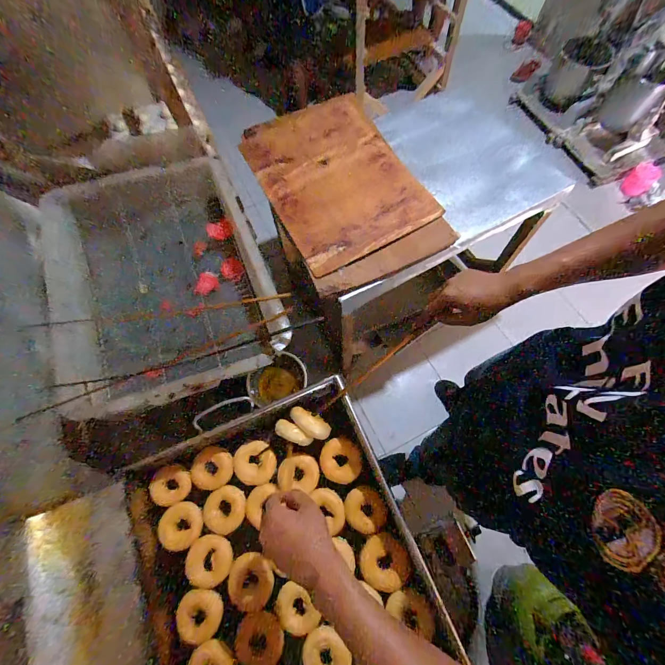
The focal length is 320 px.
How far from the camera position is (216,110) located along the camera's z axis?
1097 millimetres

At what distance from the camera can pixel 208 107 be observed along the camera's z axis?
1.10 meters

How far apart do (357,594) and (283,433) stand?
33.4 centimetres

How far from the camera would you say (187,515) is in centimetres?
68.3

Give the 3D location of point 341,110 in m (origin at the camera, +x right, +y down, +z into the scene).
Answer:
(0.026, -0.661, 0.952)

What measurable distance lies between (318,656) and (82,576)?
1.466ft

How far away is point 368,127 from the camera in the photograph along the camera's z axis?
3.435ft

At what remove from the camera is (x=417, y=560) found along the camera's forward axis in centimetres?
61.4

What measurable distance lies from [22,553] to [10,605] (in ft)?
0.23

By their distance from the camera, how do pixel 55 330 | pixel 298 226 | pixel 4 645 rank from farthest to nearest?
pixel 298 226
pixel 55 330
pixel 4 645

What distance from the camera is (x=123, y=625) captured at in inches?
22.40

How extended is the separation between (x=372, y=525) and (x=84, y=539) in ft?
1.80

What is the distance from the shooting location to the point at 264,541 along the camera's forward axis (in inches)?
25.94

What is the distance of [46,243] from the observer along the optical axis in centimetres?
76.1

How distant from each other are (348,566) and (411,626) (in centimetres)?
14.1

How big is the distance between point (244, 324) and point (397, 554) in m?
0.58

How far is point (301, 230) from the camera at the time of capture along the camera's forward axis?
912 millimetres

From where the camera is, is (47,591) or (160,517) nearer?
(47,591)

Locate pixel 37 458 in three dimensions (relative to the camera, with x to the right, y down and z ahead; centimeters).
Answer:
(-55.9, 23.9, 60.4)

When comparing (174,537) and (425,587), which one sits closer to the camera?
(425,587)

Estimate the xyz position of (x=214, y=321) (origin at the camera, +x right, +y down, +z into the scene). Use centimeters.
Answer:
(-27.8, -2.7, 74.9)

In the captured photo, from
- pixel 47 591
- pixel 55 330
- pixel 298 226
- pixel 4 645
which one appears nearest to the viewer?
pixel 4 645

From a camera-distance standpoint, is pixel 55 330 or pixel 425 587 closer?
pixel 425 587
